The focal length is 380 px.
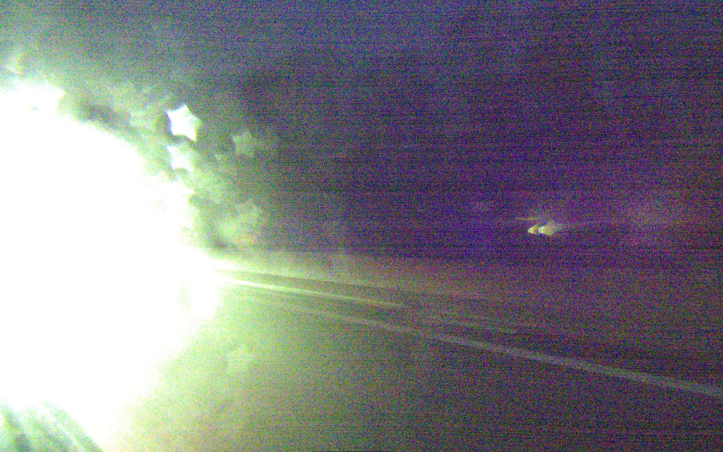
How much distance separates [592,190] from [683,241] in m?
41.2

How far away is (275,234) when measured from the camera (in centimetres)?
1237

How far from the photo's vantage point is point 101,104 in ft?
4.08

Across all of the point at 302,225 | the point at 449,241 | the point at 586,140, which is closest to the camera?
the point at 449,241

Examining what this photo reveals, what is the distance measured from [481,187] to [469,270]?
4176 cm

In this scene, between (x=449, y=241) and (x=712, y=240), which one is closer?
(x=712, y=240)

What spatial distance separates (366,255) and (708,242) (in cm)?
542

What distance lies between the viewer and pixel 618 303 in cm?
484

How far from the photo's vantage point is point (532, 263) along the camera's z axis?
5.56m

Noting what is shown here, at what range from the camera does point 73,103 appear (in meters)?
1.22

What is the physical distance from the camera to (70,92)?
1.14 m

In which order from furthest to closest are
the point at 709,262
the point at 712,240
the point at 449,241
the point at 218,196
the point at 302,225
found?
the point at 302,225 → the point at 449,241 → the point at 712,240 → the point at 709,262 → the point at 218,196

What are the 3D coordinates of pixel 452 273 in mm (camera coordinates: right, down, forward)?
(1650, 804, 6410)

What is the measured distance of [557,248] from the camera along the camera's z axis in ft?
20.7

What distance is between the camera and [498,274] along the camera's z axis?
19.3ft

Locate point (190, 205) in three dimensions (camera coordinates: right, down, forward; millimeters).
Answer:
(-1801, -207, 4098)

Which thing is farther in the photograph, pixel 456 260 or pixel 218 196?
pixel 456 260

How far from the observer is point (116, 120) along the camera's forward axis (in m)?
1.50

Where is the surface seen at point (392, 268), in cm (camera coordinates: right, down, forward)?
(71, 81, 719)

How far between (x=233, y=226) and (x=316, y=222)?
470 cm

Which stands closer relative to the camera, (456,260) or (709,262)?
(709,262)

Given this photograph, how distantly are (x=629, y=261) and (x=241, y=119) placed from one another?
5670 mm

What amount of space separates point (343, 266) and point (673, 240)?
18.5 ft
